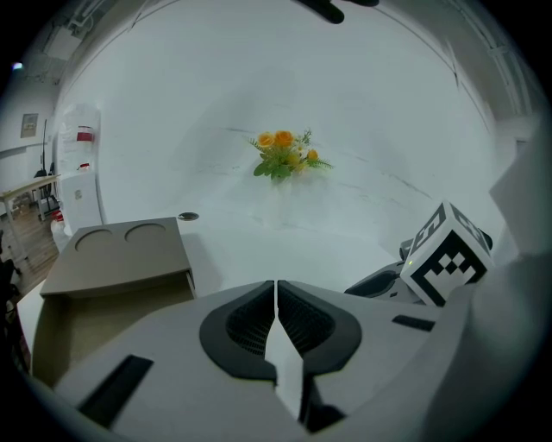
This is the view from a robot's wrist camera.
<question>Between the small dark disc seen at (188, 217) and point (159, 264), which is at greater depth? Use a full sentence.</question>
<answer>Given the small dark disc seen at (188, 217) and point (159, 264), the farther one from the lens is the small dark disc seen at (188, 217).</answer>
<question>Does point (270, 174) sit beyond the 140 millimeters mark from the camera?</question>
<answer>yes</answer>
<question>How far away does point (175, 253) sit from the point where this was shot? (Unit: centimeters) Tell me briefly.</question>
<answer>Point (175, 253) sits 16.5 centimeters from the camera.</answer>
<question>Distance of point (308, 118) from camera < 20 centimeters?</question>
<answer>no</answer>
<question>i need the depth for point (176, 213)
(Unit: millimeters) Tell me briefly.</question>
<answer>Point (176, 213) has a depth from the camera of 373 millimeters.</answer>
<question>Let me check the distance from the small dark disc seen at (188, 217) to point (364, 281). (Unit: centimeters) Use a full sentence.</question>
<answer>The 3D distance between the small dark disc seen at (188, 217) and point (364, 281) comes to 48.0 centimeters.</answer>
